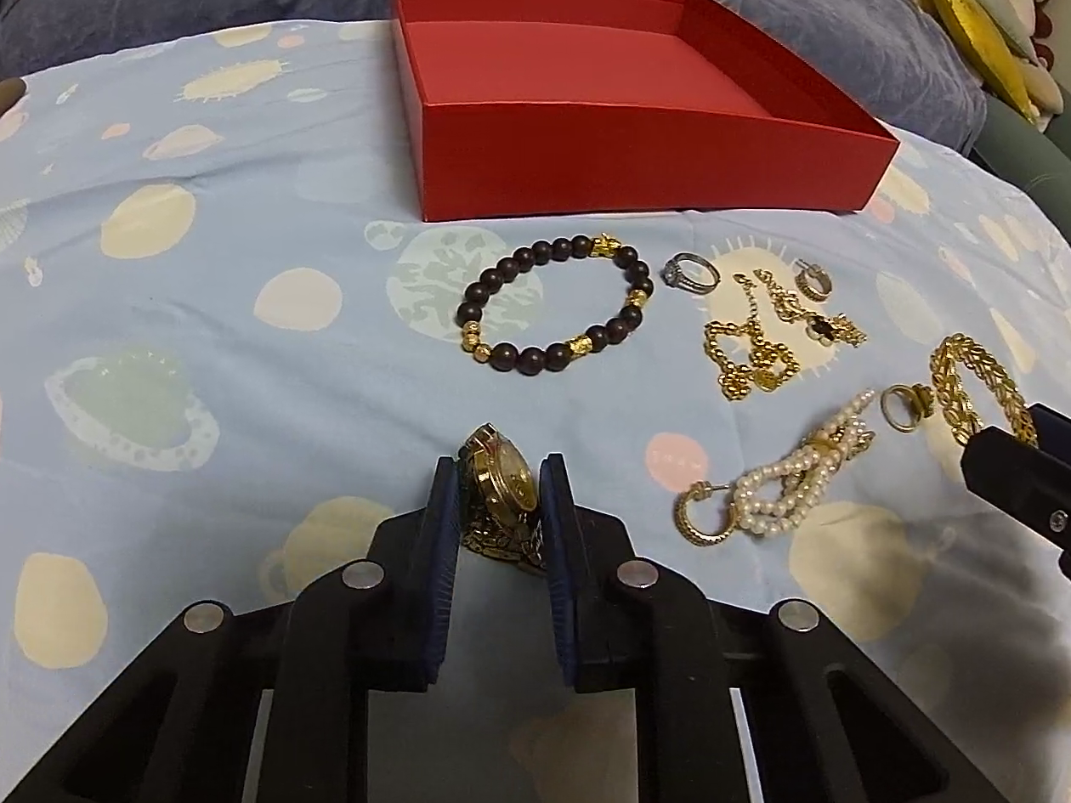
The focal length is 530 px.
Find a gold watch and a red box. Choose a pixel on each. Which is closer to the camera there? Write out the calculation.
Gold watch: at (500, 523), depth ≈ 11.6 cm
Red box: at (655, 90), depth ≈ 29.2 cm
Depths: 11.6 < 29.2
Answer: gold watch
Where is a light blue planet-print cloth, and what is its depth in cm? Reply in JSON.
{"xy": [155, 359], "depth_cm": 14.0}
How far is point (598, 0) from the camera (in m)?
0.332
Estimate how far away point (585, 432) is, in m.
0.146
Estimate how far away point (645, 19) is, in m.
0.352
